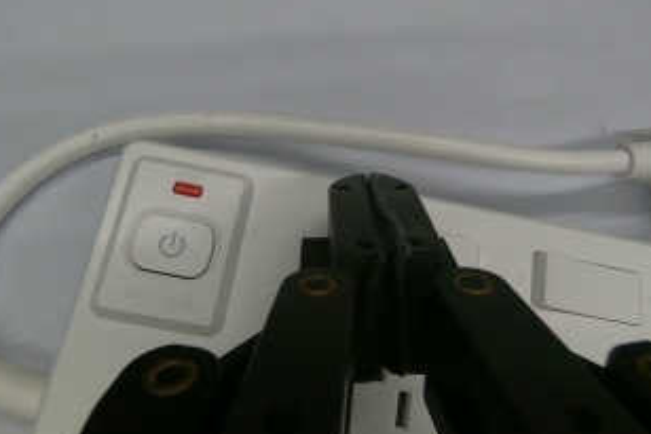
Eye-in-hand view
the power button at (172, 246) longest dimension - 1.8 centimetres
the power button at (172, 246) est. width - 1.3 centimetres
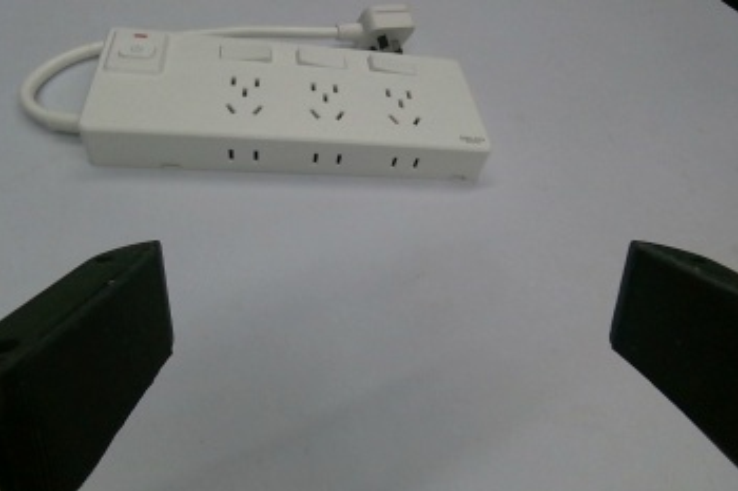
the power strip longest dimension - 20.7 centimetres
